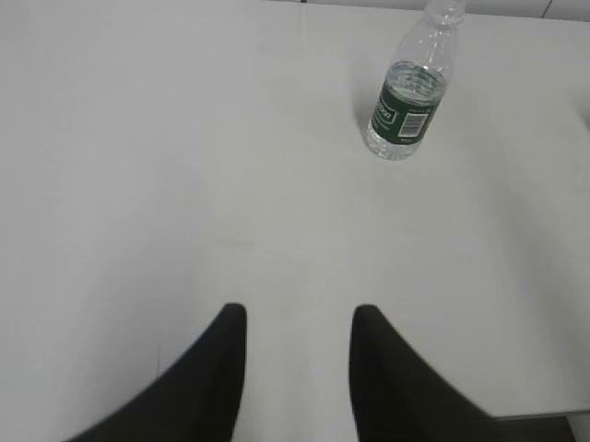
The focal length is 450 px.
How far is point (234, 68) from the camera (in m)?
0.547
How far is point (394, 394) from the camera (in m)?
0.080
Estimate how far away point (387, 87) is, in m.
0.432
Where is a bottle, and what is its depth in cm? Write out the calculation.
Pixel: (406, 104)
Endpoints: (389, 66), (446, 88)
Apparent span = √((446 - 389)² + (88 - 66)²) = 61 px
Actual span ≈ 5.7 cm
Distance from the camera = focal length · actual span / apparent span = 450 · 5.7 / 61 = 42.0 cm
